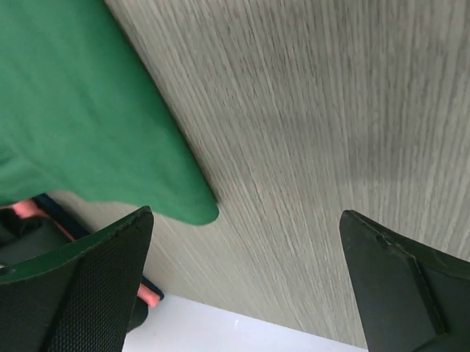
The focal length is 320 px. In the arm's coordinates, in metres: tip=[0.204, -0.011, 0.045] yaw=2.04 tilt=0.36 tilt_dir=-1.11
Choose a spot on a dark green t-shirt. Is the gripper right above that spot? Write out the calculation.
Dark green t-shirt: at (90, 130)
Where the gripper would land: (272, 162)
Error right in the image: about -0.112 m
Error up in the image: about -0.002 m
Image right, in the arm's axes = (cos(yaw), sin(yaw)) = (cos(2.04), sin(2.04)) = (-0.452, 0.892)
Image up, in the arm's axes = (-sin(yaw), cos(yaw)) = (-0.892, -0.452)
Move = error right * image right + error up * image up = -0.112 * (-0.452, 0.892) + (-0.002) * (-0.892, -0.452) = (0.052, -0.099) m
Goal = tip + move = (0.204, -0.011) + (0.052, -0.099) = (0.256, -0.110) m
Distance to move = sqrt(0.052^2 + (-0.099)^2) = 0.112 m
Lined up (within 0.02 m)? 0.112 >= 0.02, so no
